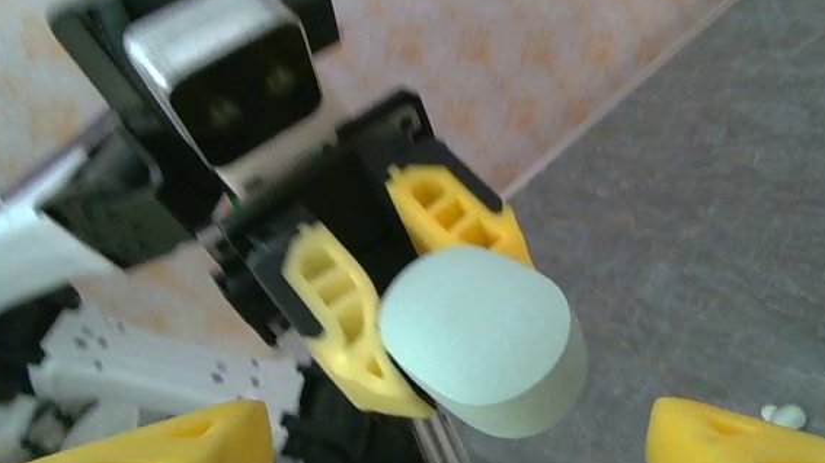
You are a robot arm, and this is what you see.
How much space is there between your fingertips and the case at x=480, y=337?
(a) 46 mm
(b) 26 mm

a

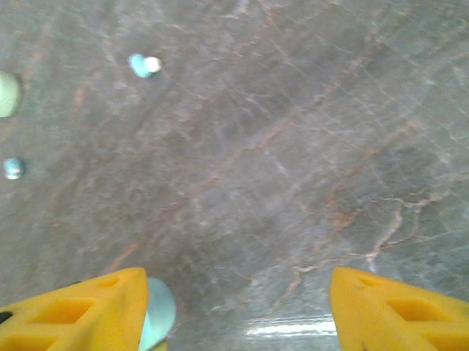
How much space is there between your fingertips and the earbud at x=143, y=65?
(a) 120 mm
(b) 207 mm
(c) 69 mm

b

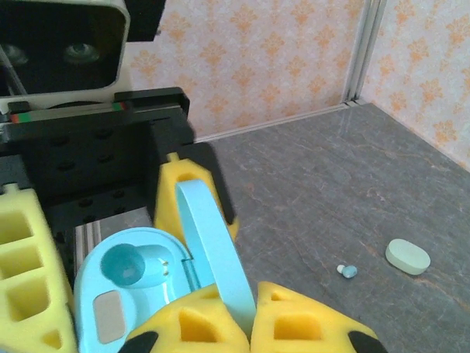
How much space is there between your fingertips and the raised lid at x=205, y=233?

27 mm

